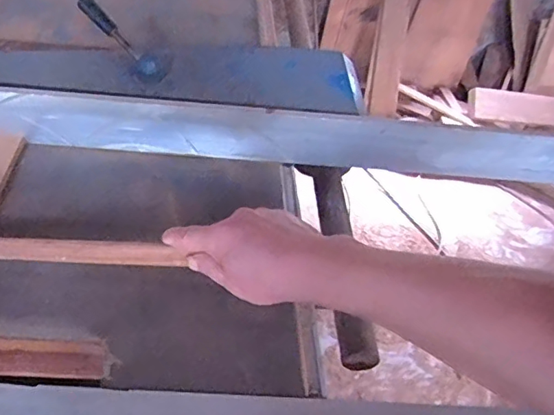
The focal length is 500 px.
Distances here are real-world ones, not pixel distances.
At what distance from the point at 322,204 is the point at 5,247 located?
392mm

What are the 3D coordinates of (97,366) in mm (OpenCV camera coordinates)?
(-163, 143, 449)

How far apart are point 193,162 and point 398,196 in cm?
135.9

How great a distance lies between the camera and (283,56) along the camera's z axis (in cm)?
74.8

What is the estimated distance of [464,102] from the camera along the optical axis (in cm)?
223.5

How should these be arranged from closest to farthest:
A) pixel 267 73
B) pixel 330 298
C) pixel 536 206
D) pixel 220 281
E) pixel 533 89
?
pixel 330 298
pixel 220 281
pixel 267 73
pixel 536 206
pixel 533 89

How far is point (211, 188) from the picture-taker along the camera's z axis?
63.8 cm

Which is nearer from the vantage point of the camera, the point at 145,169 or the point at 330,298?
the point at 330,298

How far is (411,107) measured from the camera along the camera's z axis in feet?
7.163

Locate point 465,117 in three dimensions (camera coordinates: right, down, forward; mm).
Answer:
(784, -387, 2223)

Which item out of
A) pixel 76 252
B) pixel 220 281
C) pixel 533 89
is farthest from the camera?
pixel 533 89

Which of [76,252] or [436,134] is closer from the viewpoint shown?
[76,252]

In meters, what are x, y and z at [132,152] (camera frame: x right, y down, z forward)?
(-0.188, -0.072, 0.633)

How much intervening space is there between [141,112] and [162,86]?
7.1cm

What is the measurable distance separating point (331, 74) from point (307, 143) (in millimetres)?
138

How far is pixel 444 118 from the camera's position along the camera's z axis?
7.286ft

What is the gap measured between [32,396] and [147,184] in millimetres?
277

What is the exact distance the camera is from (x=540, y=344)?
0.315 metres

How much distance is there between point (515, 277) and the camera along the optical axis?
1.096ft

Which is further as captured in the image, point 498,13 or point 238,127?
point 498,13

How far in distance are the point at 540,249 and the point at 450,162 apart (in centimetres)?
137.9

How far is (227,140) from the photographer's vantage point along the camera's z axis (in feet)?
2.086

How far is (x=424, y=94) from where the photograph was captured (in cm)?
218.9
